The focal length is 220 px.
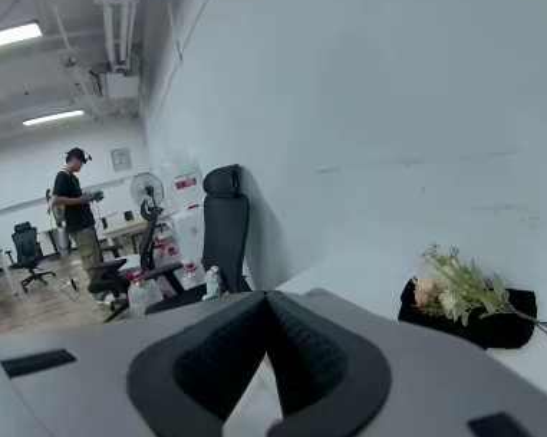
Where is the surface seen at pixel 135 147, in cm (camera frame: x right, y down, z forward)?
(-322.5, -157.4, 431.3)

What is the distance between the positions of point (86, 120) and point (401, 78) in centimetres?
575.5

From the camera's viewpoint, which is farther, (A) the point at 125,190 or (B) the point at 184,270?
(A) the point at 125,190

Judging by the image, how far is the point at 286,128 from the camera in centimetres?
74.3

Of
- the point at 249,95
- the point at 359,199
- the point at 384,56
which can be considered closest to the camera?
the point at 384,56

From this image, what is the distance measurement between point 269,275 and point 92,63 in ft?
13.20

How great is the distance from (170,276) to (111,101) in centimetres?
424.8

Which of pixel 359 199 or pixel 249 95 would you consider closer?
pixel 359 199

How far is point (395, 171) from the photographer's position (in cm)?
48.6

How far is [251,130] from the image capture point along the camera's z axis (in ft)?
3.02

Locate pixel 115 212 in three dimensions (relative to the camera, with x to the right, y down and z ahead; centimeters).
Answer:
(-355.8, -4.5, 424.2)

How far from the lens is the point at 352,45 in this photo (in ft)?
1.42

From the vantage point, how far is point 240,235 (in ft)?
3.33

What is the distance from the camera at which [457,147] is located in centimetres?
35.2

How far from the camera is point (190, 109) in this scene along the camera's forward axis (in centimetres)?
151.0

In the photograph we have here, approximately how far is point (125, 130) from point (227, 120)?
4.60 metres

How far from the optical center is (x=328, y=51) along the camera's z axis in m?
0.49
